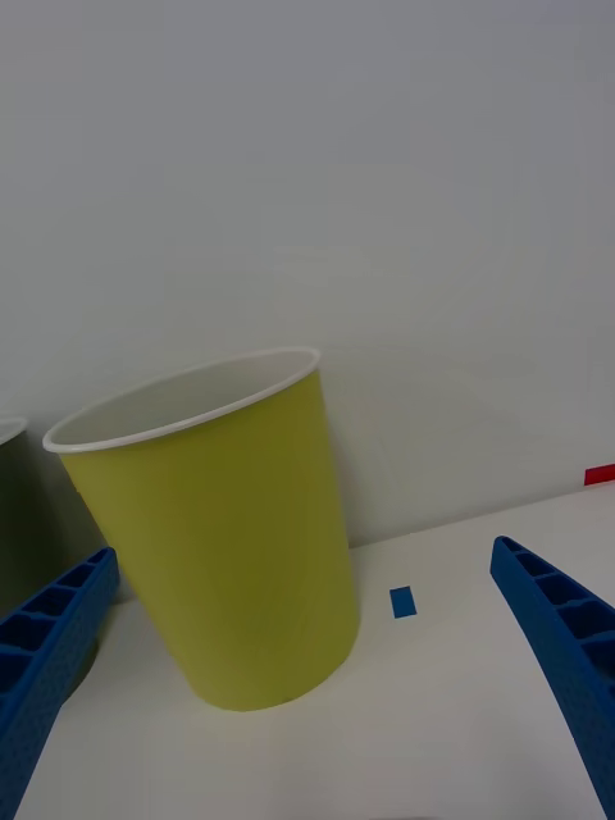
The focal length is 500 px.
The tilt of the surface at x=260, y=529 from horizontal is 83°.
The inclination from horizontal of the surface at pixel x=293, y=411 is 81°.
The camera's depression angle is 16°.
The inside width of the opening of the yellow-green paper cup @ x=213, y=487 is 7.4 inches.
